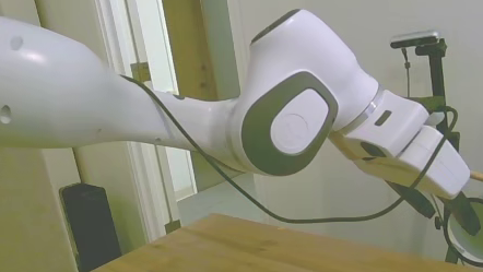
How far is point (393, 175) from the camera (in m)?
0.53
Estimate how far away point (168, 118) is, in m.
0.49
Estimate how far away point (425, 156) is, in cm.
43.8
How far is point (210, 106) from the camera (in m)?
0.53
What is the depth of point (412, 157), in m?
0.44
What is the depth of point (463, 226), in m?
0.53
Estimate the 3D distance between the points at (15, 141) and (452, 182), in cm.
41.1
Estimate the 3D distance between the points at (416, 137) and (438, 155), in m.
0.03
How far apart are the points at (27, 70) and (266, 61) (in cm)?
21.3
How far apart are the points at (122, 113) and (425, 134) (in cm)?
31.4
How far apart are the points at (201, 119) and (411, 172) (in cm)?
25.1
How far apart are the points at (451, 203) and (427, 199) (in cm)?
10.9
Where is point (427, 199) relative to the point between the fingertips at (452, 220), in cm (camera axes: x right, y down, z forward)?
-2.3, -2.5, 3.2
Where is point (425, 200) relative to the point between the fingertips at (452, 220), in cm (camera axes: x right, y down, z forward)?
-2.6, -2.4, 3.1
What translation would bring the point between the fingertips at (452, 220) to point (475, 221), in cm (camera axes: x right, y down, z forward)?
0.7, -0.5, -5.1
